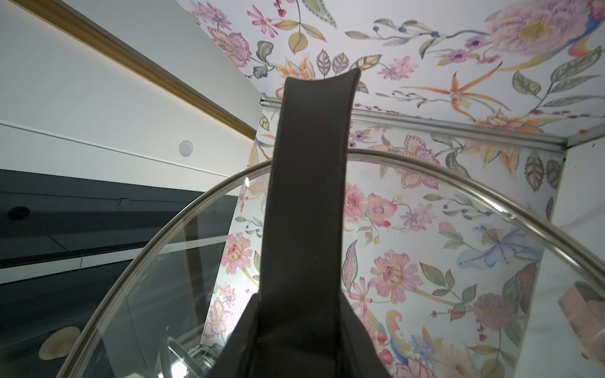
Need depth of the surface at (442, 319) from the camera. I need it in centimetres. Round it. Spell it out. Sixty-five centimetres
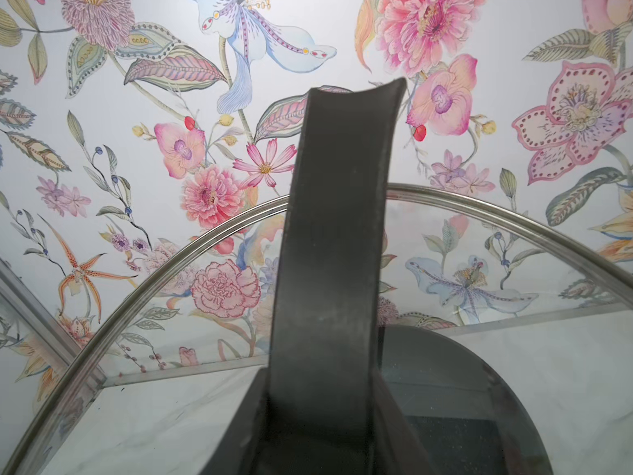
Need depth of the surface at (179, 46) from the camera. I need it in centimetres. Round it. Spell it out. Thirty-seven centimetres
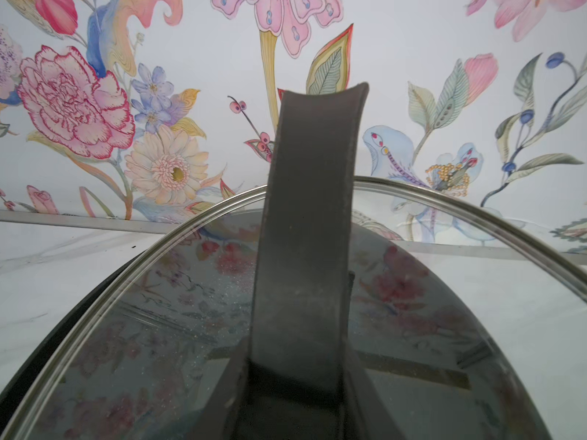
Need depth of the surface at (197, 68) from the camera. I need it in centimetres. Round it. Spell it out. Twenty-six centimetres
